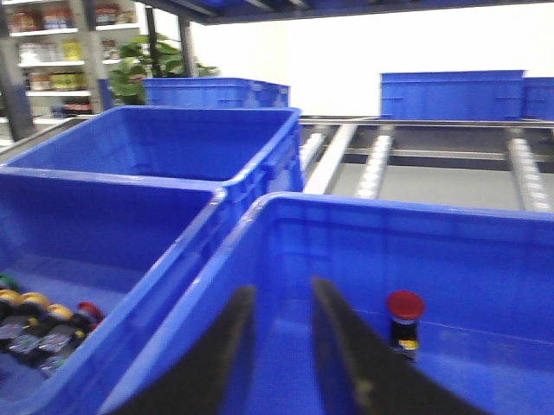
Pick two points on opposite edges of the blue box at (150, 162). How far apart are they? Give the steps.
Physical span ≈ 49.2 cm
Edge pixels: (8, 161), (299, 164)
Apparent span = √((299 − 8)² + (164 − 161)²) = 291 px
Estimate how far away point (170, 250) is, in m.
0.419
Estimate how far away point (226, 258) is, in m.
0.400
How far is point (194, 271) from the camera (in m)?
0.436
